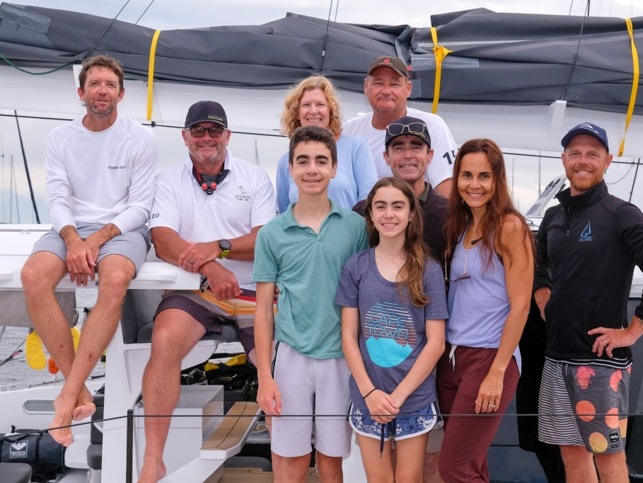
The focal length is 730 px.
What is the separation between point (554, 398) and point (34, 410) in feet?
11.8

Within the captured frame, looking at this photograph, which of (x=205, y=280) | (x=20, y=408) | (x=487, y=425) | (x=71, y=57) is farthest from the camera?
(x=20, y=408)

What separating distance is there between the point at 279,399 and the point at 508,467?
1111 millimetres

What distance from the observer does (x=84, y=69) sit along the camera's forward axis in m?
3.37

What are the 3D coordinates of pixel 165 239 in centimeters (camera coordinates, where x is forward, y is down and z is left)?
(321, -1, 68)

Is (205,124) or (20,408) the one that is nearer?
(205,124)

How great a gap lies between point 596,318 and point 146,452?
1853 millimetres

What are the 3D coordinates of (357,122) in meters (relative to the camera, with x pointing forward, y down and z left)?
(3.79, -0.62, -0.19)

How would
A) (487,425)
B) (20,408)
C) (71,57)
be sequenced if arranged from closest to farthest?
(487,425) < (71,57) < (20,408)

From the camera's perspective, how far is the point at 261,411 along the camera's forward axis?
3.75 meters

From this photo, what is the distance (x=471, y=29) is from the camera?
4.09 meters

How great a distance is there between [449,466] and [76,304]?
1873mm

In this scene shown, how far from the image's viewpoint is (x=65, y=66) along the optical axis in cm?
388

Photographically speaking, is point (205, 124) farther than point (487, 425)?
Yes

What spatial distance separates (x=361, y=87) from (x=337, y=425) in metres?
2.03

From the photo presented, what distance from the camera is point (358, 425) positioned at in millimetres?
2621

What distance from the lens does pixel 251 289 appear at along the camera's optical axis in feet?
10.9

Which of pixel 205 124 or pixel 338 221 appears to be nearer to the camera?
pixel 338 221

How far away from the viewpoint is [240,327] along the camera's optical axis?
3.36 m

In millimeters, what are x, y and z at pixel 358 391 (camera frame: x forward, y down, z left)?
(2617, 537, -134)

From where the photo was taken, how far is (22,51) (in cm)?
381

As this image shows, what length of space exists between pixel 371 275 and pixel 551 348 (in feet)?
2.61

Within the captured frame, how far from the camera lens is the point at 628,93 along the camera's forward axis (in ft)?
12.9
